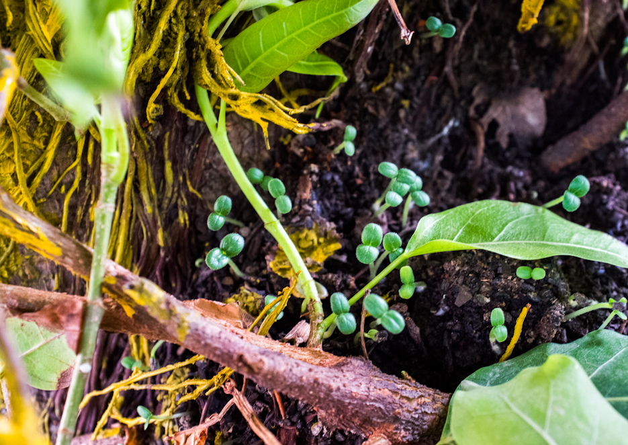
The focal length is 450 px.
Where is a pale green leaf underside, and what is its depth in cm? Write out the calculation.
Location: (43, 356)
Edges: (12, 316), (66, 386)
Size in the image = sqrt((66 - 12)^2 + (386 - 316)^2) = 88 px
True size: about 2.7 cm
Distance from the camera = focal length * true size / size in the image = 450 * 2.7 / 88 = 13.8 cm
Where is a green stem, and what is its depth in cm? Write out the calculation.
Location: (263, 214)
Edges: (195, 85), (322, 341)
Size in the image = sqrt((322 - 195)^2 + (341 - 85)^2) = 286 px
True size: about 10.4 cm
Distance from the camera = focal length * true size / size in the image = 450 * 10.4 / 286 = 16.4 cm
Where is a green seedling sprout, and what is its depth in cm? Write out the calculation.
Location: (151, 416)
Edges: (138, 413), (189, 413)
Size in the image = 189 - 138 = 51 px
True size: about 1.9 cm
Distance from the camera = focal length * true size / size in the image = 450 * 1.9 / 51 = 16.8 cm
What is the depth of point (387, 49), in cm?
19.9
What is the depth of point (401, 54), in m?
0.204
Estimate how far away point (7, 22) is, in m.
0.142
